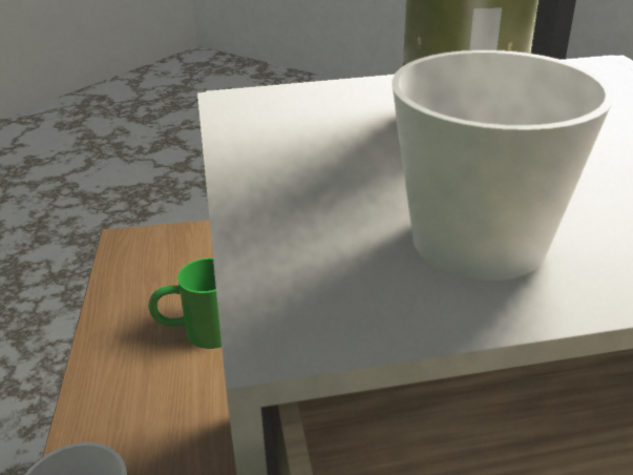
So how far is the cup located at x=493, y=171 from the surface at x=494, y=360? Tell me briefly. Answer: roughly 7.3 cm
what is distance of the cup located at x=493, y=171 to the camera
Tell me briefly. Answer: Around 24.9 cm.
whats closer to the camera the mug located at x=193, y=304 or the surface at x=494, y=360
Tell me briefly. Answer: The surface at x=494, y=360 is in front.
